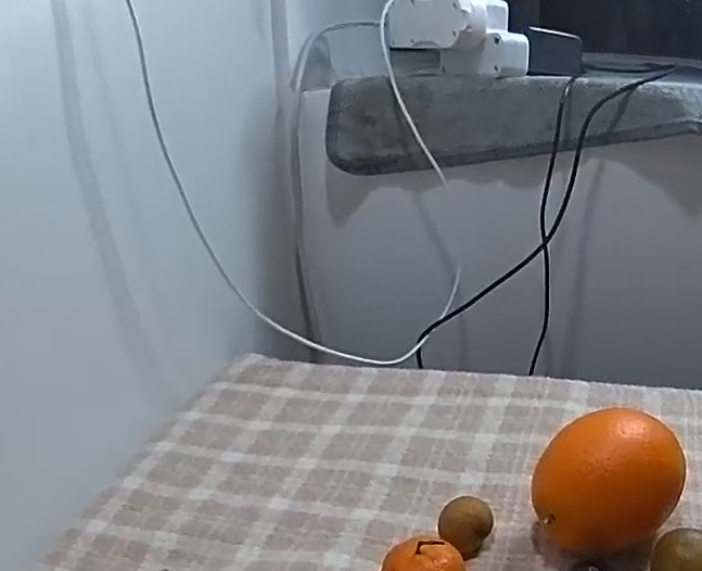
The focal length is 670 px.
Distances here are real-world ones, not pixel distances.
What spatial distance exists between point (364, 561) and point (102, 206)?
0.848ft

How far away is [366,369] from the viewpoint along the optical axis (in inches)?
18.62

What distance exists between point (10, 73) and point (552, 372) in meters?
0.510

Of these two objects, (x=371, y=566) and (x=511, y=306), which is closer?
(x=371, y=566)

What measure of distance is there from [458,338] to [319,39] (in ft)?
1.058

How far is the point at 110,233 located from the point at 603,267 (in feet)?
1.300

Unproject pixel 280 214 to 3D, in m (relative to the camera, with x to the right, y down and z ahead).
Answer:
(-0.066, -0.066, 0.613)

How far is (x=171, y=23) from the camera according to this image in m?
0.438

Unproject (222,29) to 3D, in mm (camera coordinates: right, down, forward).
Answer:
(-108, -205, 501)

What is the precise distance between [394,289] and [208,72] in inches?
10.50

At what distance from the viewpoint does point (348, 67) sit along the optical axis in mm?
638

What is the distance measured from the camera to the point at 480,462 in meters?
0.351

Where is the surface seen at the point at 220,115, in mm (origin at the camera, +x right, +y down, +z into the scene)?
(-106, -135, 511)

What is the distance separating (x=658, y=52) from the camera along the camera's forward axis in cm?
115.1

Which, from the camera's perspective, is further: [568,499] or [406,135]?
[406,135]

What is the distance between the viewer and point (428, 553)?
0.838 ft

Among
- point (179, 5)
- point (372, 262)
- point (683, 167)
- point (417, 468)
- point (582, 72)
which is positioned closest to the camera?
point (417, 468)

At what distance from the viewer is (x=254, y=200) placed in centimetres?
56.8

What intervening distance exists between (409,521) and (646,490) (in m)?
0.120

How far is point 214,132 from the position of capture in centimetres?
50.4

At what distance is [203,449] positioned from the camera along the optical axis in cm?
40.1

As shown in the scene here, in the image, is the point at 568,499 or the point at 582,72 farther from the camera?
the point at 582,72

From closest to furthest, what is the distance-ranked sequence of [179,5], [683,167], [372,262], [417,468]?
[417,468], [179,5], [683,167], [372,262]
